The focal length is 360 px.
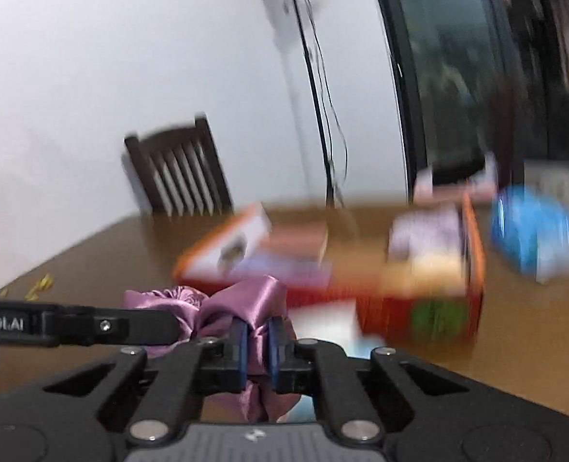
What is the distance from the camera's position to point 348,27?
160.9 centimetres

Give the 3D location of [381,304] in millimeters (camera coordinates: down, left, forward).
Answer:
(62, -83, 292)

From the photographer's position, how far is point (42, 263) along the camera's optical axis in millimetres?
730

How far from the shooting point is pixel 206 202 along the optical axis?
1.23 meters

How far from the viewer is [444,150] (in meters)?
1.84

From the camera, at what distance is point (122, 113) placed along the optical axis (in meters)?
0.95

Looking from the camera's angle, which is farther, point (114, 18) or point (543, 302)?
point (114, 18)

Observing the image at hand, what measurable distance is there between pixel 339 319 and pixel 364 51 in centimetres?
172.6

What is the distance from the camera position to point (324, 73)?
5.727ft

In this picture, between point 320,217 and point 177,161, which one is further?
point 177,161

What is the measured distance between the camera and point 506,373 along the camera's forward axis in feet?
0.81

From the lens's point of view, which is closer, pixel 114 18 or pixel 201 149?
pixel 114 18

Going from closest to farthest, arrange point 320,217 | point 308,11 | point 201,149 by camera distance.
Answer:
point 320,217, point 201,149, point 308,11

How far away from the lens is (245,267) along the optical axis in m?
0.45

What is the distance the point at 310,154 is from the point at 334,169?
170mm

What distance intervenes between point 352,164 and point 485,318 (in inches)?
65.11

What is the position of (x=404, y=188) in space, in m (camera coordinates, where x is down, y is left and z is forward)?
(-0.233, -0.647, 1.859)

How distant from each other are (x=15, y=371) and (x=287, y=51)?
1.89 metres

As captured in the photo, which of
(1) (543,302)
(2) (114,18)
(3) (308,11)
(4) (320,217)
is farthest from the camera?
(3) (308,11)

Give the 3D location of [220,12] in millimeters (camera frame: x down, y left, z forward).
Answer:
(-966, 262, 1350)

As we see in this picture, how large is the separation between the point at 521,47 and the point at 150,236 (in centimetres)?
338.1

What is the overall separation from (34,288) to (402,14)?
1.93 metres

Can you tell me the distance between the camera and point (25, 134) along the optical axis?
0.68m
